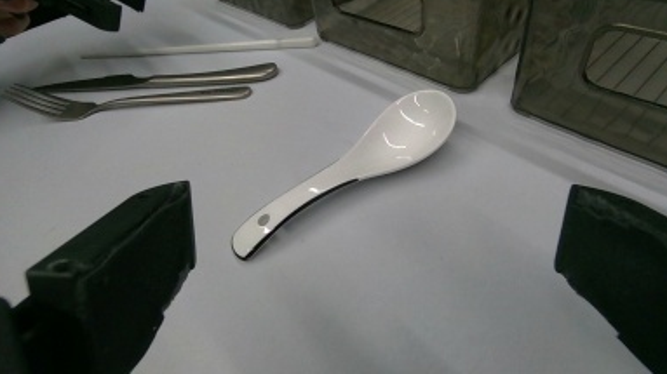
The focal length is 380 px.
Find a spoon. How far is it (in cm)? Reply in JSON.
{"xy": [408, 133], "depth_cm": 20.8}
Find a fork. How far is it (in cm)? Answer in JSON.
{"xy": [58, 108], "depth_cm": 30.2}
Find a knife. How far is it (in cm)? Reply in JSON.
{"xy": [258, 73], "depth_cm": 29.0}
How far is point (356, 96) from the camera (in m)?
0.253
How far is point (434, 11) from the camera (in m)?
0.219
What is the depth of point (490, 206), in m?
0.176
